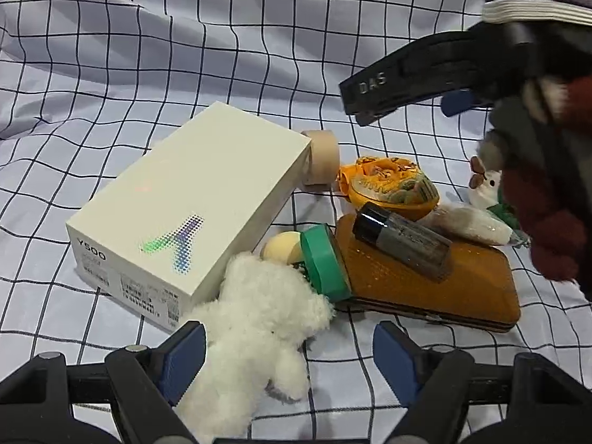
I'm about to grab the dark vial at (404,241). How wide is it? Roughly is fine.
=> 3 cm.
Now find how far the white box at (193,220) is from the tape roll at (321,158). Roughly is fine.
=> 14 cm.
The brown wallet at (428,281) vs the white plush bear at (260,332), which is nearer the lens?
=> The white plush bear.
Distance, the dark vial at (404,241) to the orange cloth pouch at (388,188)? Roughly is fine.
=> 6 cm.
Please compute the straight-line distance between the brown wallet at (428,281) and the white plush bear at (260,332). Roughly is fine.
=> 13 cm.
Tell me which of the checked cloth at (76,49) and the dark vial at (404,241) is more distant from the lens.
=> The checked cloth.
